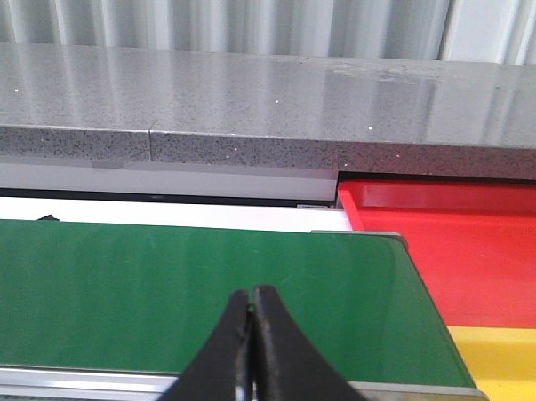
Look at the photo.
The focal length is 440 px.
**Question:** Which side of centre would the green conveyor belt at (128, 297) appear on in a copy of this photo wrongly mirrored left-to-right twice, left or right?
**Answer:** left

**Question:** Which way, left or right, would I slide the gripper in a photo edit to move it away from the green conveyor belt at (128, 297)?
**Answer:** right

